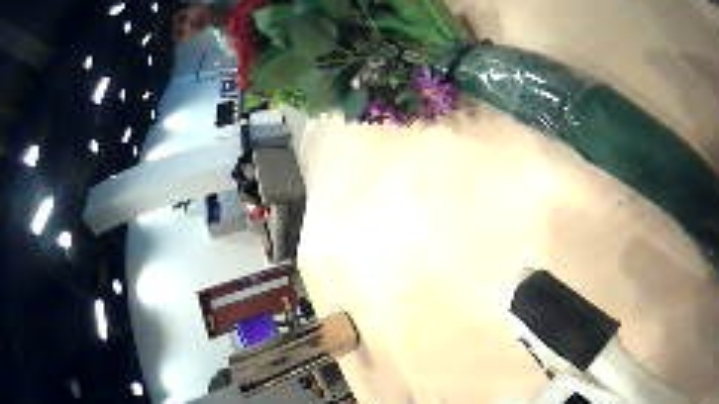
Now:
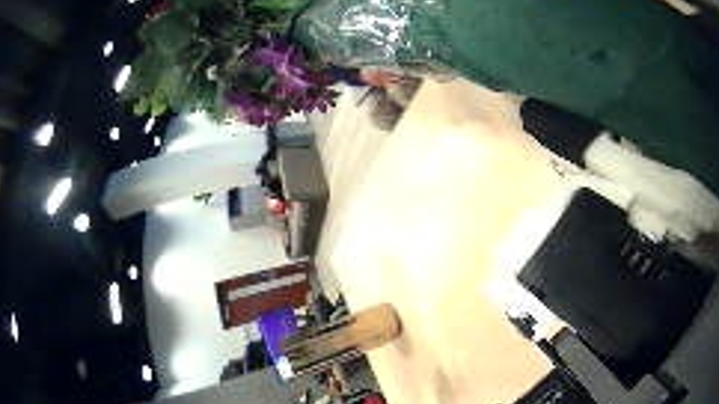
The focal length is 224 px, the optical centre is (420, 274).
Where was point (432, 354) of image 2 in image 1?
[395, 371]
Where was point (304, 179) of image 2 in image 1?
[281, 181]
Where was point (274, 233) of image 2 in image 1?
[254, 237]
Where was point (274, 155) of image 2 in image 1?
[250, 158]
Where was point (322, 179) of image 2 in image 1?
[298, 180]
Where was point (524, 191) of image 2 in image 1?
[466, 174]
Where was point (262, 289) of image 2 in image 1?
[245, 295]
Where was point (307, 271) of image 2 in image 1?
[289, 275]
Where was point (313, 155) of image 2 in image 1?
[289, 156]
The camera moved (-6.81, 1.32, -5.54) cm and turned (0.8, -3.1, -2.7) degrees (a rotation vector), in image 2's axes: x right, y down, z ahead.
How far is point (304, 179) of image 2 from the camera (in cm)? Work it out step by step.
Match in image 1: (281, 181)
Lens distortion: too large to triangulate
Estimated depth ≈ 266.7 cm
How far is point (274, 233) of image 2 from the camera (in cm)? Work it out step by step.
Match in image 1: (254, 237)
Lens distortion: too large to triangulate
Estimated depth ≈ 414.5 cm
